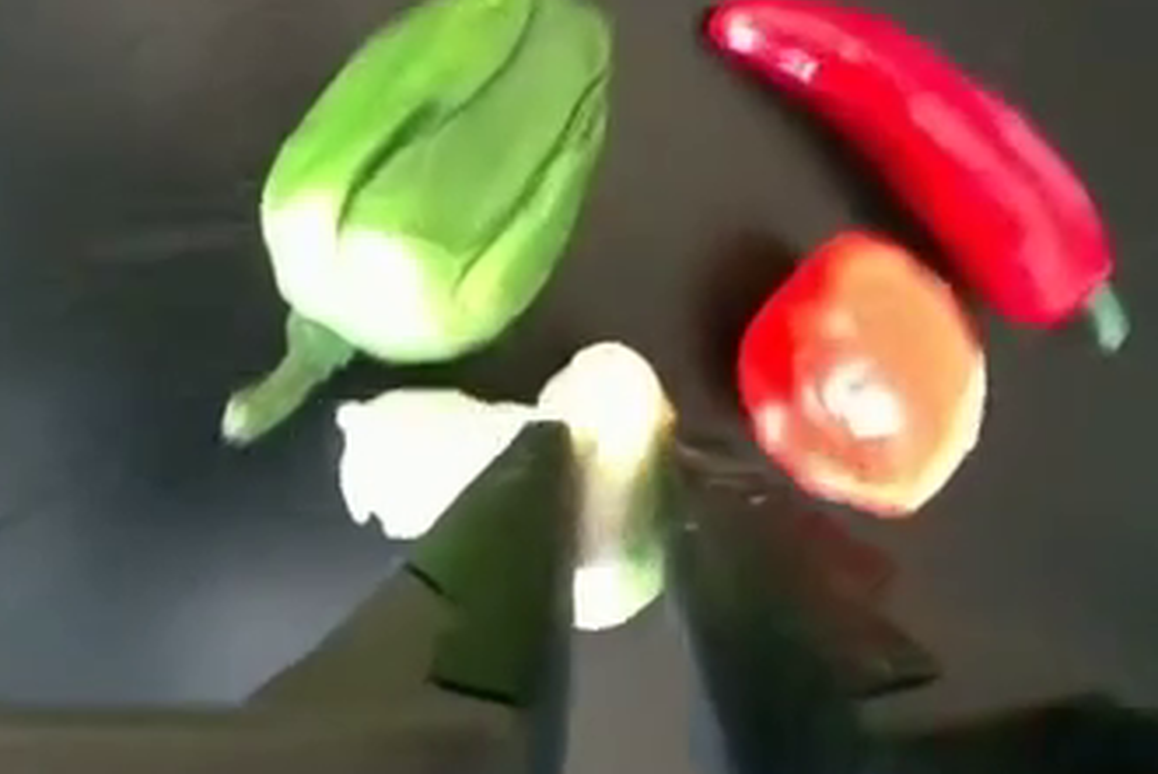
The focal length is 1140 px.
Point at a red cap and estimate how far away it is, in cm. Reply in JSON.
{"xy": [865, 372], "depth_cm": 10.6}
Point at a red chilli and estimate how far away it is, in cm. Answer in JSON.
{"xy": [935, 152], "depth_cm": 11.7}
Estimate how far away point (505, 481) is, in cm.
8.9
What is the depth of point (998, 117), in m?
0.118
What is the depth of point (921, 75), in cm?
11.6
